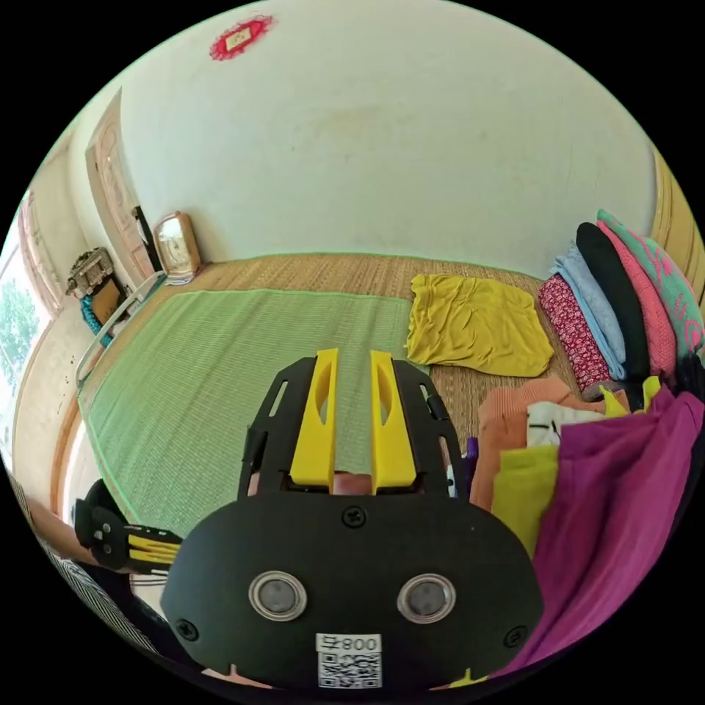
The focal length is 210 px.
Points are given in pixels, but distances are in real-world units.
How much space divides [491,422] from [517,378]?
29.0 cm

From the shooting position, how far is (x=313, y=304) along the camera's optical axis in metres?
0.559

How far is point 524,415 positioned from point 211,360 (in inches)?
24.88

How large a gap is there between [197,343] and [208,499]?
18.15 inches

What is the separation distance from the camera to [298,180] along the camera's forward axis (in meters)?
0.544

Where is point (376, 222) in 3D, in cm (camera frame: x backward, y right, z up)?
(-61.9, 7.5, 47.3)

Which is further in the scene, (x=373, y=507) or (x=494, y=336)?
(x=494, y=336)

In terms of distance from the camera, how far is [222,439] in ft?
1.118

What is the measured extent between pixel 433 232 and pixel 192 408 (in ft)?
2.848

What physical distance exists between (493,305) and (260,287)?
740mm

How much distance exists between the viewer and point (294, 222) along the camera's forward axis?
26.79 inches

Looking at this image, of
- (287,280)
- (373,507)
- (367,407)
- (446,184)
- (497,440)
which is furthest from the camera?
(287,280)

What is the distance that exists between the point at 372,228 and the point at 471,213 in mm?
339

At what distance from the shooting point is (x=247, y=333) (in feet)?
1.715

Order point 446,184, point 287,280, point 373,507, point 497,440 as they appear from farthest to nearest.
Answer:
point 287,280
point 446,184
point 497,440
point 373,507

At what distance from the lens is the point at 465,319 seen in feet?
1.434

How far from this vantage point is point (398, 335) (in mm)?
455

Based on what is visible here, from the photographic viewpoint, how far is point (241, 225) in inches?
28.46

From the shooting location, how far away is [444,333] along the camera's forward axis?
0.425 metres

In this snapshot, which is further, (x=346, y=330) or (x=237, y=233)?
(x=237, y=233)

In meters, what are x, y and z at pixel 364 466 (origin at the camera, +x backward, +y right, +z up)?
(-0.297, 0.016, -0.167)

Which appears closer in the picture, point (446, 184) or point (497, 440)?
point (497, 440)

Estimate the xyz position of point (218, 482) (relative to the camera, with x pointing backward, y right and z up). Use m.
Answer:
(-0.286, -0.247, -0.223)
